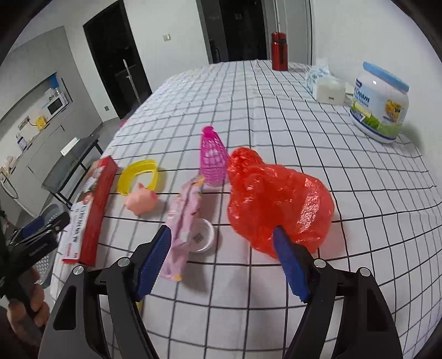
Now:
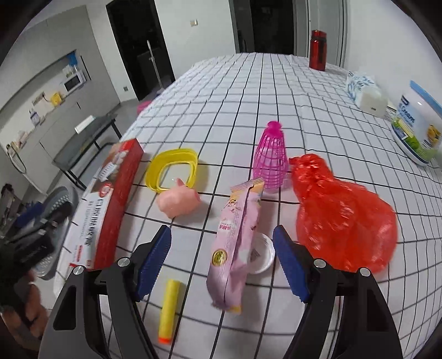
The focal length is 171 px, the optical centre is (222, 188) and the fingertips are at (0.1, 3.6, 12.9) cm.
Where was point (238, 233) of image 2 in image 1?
[179, 218]
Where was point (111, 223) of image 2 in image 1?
[93, 225]
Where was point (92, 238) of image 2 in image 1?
[78, 236]
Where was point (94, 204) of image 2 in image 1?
[79, 210]
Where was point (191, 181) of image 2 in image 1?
[152, 184]
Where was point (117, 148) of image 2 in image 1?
[96, 165]
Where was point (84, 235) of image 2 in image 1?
[72, 235]
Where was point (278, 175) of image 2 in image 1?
[218, 170]
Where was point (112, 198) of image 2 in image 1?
[93, 205]
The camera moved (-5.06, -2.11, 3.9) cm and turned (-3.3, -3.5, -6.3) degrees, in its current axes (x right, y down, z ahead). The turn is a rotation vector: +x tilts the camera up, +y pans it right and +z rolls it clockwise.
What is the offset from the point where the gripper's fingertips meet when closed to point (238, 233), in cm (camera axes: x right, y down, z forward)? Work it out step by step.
Match in image 1: (179, 218)
Lens distortion: small
Corrected for the turn = (179, 218) rotated by (3.3, 3.5, 6.3) degrees = (188, 203)
Parallax in x = 188 − 238 = -50 px
Pixels from centre = 188 − 222 = -34 px
Depth = (focal length × move right − pixels from centre × move ahead) ÷ parallax = (171 × (-5.06) − (-34) × 3.9) ÷ (-50) = (-865.26 − (-132.6)) ÷ (-50) = -732.66 ÷ (-50) = 14.7 cm
Right of the camera ≈ 1.4 cm
Down from the camera ≈ 4.0 cm
Offset = (right, down, depth) − fingertips = (1.4, 4.0, 14.7) − (0.1, 3.6, 12.9) = (1.3, 0.4, 1.8) cm
Between the fingers? no
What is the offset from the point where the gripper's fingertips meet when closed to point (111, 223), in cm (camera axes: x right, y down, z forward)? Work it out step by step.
Match in image 1: (93, 225)
Lens distortion: large, but it has little effect on this depth
Corrected for the turn = (93, 225) rotated by (3.3, 3.5, 6.3) degrees = (107, 200)
Parallax in y = 200 − 223 = -23 px
Pixels from centre = 200 − 188 = 12 px
Depth = (focal length × move down − pixels from centre × move ahead) ÷ parallax = (171 × (-2.11) − 12 × 3.9) ÷ (-23) = (-360.81 − 46.8) ÷ (-23) = -407.61 ÷ (-23) = 17.7 cm
Right of the camera ≈ -13.9 cm
Down from the camera ≈ 4.4 cm
Offset = (right, down, depth) − fingertips = (-13.9, 4.4, 17.7) − (0.1, 3.6, 12.9) = (-14.0, 0.8, 4.8) cm
Between the fingers? no
